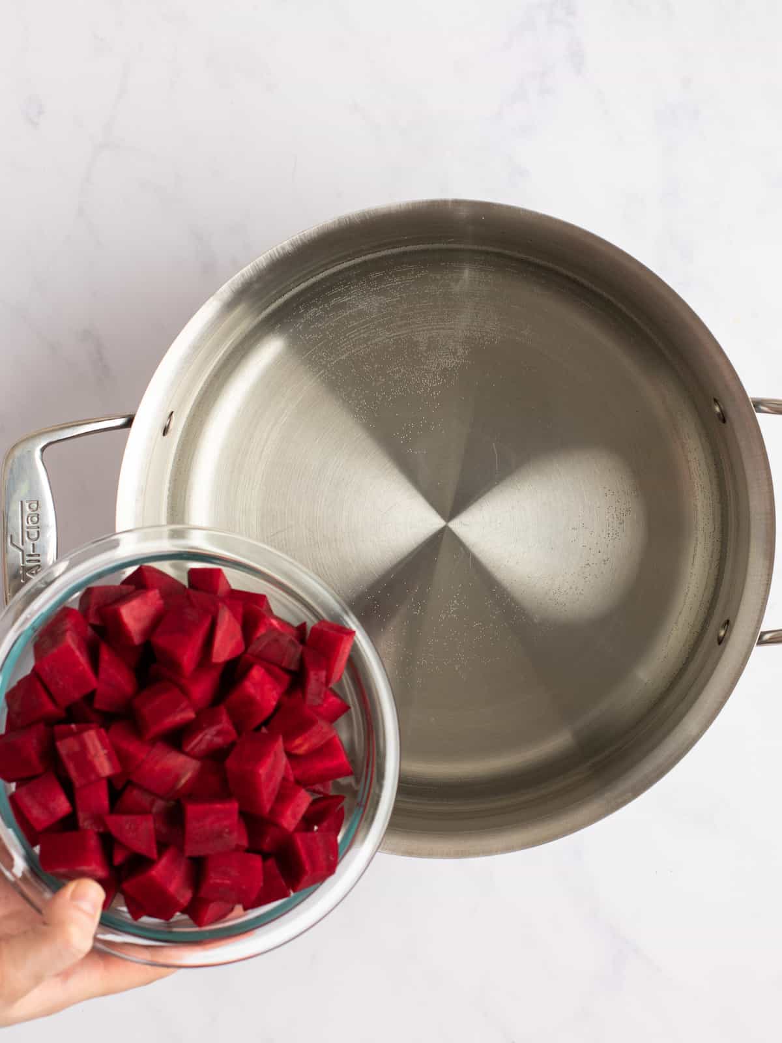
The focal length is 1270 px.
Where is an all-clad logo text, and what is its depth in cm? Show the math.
Location: (28, 538)
Opposite edges: (25, 582), (29, 500)
Size in pixels = √((29 − 25)² + (582 − 500)²) = 82 px
True size ≈ 3.7 cm
Depth = focal length × true size / size in pixels = 1270 × 3.7 / 82 = 57.3 cm
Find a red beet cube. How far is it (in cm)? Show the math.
Location: (65, 665)
Opposite edges: (55, 628), (74, 701)
Size in pixels = √((74 − 55)² + (701 − 628)²) = 75 px
True size ≈ 2.7 cm
Depth = focal length × true size / size in pixels = 1270 × 2.7 / 75 = 45.7 cm
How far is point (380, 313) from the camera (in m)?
0.63
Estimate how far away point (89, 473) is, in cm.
63.8
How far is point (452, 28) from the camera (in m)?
0.64
